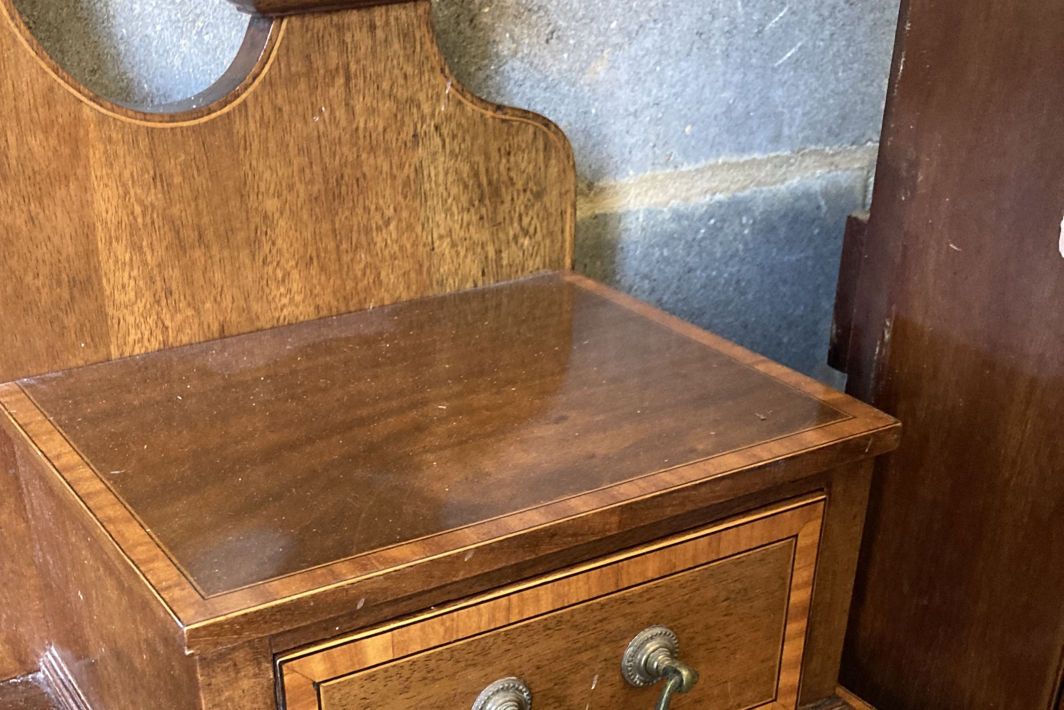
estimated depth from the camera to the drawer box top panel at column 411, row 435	67.0 centimetres
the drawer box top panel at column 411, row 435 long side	27.5 centimetres
